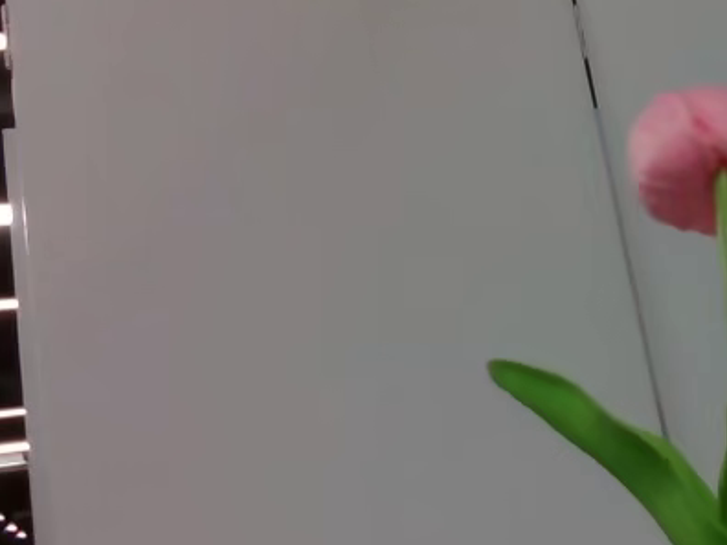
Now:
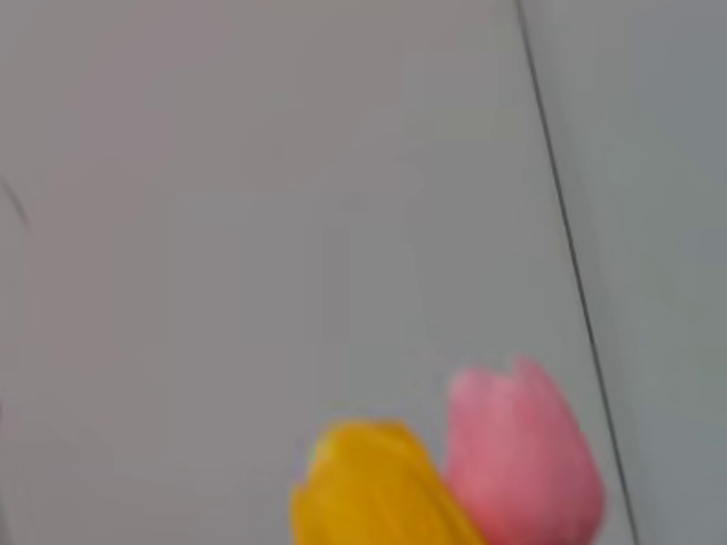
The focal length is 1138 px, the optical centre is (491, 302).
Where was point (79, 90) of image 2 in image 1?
[237, 522]
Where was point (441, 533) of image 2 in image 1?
out of view
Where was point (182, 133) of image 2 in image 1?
out of view
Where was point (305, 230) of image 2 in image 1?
out of view
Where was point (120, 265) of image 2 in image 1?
out of view
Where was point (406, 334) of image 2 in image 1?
out of view
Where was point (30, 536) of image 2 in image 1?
out of view
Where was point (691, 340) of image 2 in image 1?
out of view
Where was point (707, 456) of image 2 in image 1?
out of view
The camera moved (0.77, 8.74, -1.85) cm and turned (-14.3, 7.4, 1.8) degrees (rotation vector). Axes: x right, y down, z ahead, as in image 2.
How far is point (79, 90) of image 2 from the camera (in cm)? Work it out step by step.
Same point in image 1: (237, 522)
Lens distortion: small
Corrected for the turn = (237, 522) rotated by (14.3, -7.4, -1.8) degrees = (85, 248)
Parallax in y = 248 - 90 = 158 px
Pixels from centre = 248 - 302 = -54 px
Depth = (focal length * move down - pixels from centre * move ahead) / parallax = (1138 * 8.74 - (-54) * (-1.85)) / 158 = (9946.12 - 99.9) / 158 = 9846.22 / 158 = 62.3 cm
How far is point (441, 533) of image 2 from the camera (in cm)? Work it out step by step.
Same point in image 1: out of view, so can't triangulate
Depth by eye: about 19.8 cm
